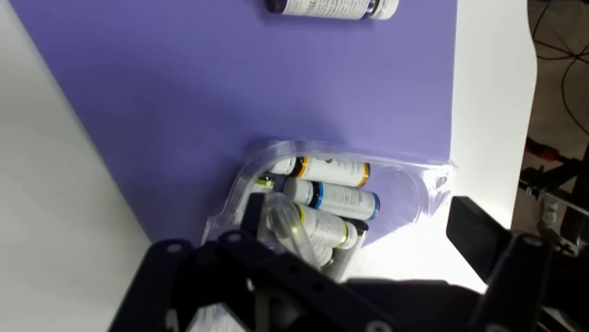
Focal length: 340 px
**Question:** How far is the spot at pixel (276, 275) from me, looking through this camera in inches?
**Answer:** 3.5

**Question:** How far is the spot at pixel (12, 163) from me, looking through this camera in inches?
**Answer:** 7.2

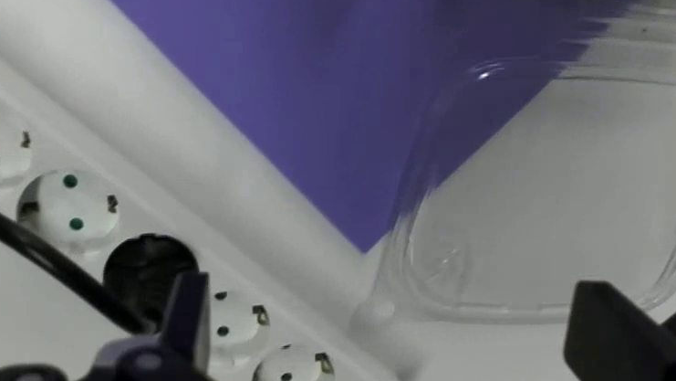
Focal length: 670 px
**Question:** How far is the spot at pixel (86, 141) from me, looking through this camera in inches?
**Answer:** 10.5

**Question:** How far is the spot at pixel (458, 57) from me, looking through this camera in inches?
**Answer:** 12.6

